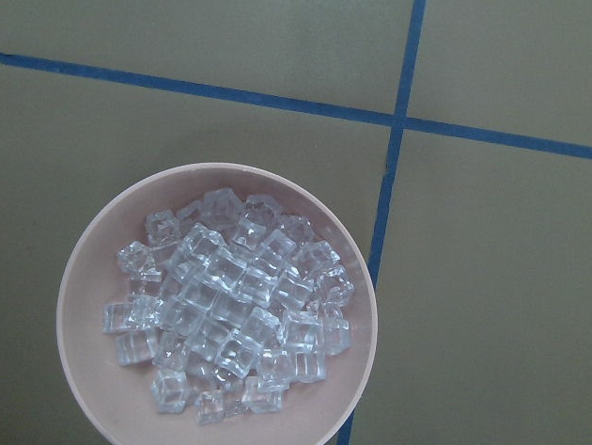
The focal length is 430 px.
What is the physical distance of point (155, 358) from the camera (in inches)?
12.59

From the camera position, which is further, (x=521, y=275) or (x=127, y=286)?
(x=521, y=275)

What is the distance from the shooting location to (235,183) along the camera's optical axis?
0.30m

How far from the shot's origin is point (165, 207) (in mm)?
316

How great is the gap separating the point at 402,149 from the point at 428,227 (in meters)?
0.07

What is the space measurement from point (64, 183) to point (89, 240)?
0.12 m

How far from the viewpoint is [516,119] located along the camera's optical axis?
1.175ft

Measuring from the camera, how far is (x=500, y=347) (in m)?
0.36

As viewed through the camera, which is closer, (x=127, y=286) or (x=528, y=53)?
(x=127, y=286)

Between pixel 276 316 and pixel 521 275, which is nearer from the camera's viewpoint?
pixel 276 316

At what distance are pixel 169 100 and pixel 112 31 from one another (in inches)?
2.97

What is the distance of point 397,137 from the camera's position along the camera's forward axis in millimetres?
362

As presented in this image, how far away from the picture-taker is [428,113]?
36.0cm

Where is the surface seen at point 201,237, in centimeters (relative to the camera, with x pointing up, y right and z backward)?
(-1.1, -6.8, -31.3)

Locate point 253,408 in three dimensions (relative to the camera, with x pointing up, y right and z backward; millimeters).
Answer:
(-138, -32, -324)

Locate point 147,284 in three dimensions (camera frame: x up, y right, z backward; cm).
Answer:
(-4.6, -11.1, -32.3)

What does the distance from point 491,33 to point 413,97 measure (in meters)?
0.08

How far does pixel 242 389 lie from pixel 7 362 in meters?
0.22

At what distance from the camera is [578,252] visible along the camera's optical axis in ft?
1.18

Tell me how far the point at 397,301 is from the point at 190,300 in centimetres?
17.0

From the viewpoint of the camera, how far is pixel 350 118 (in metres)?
0.36
